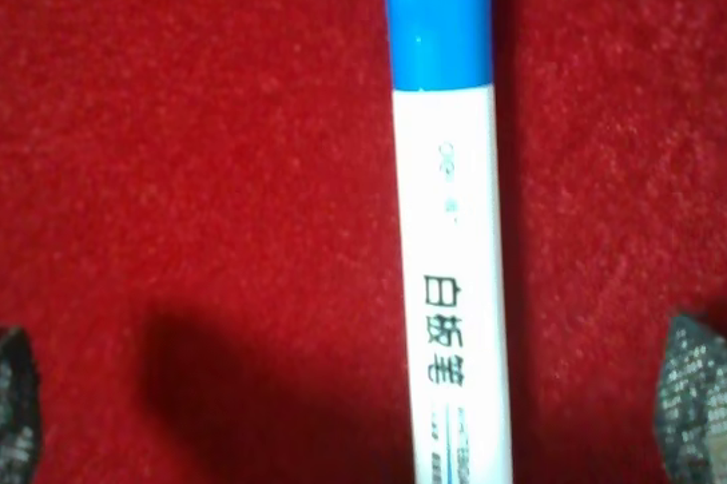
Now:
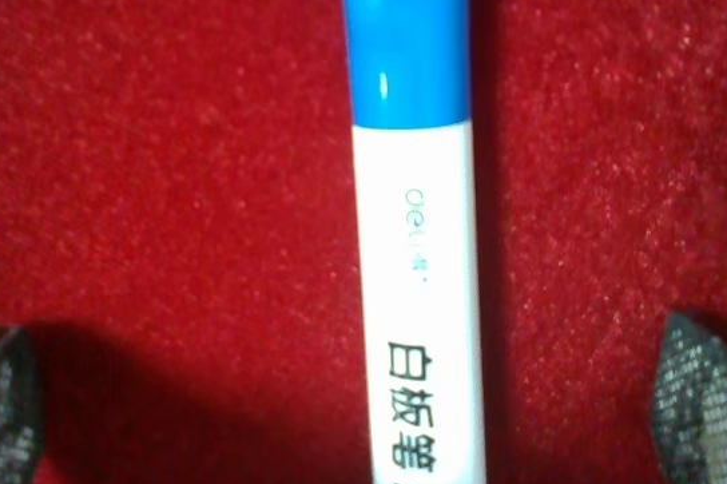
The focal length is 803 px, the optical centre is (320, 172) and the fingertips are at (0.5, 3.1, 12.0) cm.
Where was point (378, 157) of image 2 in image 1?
[415, 115]
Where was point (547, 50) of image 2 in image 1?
[558, 25]
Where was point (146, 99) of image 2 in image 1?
[217, 72]
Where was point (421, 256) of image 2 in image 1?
[452, 199]
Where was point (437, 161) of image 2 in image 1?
[465, 118]
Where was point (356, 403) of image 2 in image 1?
[395, 333]
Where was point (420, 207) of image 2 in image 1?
[451, 158]
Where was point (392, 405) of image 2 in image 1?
[427, 330]
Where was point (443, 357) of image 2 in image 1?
[470, 287]
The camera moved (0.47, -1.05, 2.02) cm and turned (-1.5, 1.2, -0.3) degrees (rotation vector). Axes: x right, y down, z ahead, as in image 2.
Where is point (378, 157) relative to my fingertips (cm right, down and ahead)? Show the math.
Match in image 1: (415, 115)
Lens distortion: small
Without the rotation = (415, 115) rotated by (1.5, -1.2, 0.3) degrees = (399, 94)
Disparity in y = 94 − 157 = -63 px
Pixels from centre = 94 − 172 = -78 px
Depth = (focal length × move down − pixels from centre × move ahead) ÷ disparity = (803 × (-1.05) − (-78) × 2.02) ÷ (-63) = (-843.15 − (-157.56)) ÷ (-63) = -685.59 ÷ (-63) = 10.9 cm
Right of the camera = (x − centre x) × depth ÷ focal length = (378 − 320) × 10.9 ÷ 803 = 0.8 cm
Down from the camera = (y − centre y) × depth ÷ focal length = (157 − 172) × 10.9 ÷ 803 = -0.2 cm
From the fingertips = (right, down, depth) − fingertips = (0.8, -0.2, 10.9) − (0.5, 3.1, 12.0) = (0.3, -3.3, -1.1) cm
Between the fingers? no
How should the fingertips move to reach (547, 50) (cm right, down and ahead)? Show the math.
Match in image 1: (558, 25)
Lens distortion: small
Without the rotation = (558, 25) rotated by (1.5, -1.2, 0.3) degrees = (542, 5)
Disparity in y = 5 − 50 = -45 px
Pixels from centre = 5 − 172 = -167 px
Depth = (focal length × move down − pixels from centre × move ahead) ÷ disparity = (803 × (-1.05) − (-167) × 2.02) ÷ (-45) = (-843.15 − (-337.34)) ÷ (-45) = -505.81 ÷ (-45) = 11.2 cm
Right of the camera = (x − centre x) × depth ÷ focal length = (547 − 320) × 11.2 ÷ 803 = 3.2 cm
Down from the camera = (y − centre y) × depth ÷ focal length = (50 − 172) × 11.2 ÷ 803 = -1.7 cm
From the fingertips = (right, down, depth) − fingertips = (3.2, -1.7, 11.2) − (0.5, 3.1, 12.0) = (2.7, -4.8, -0.8) cm
Between the fingers? no
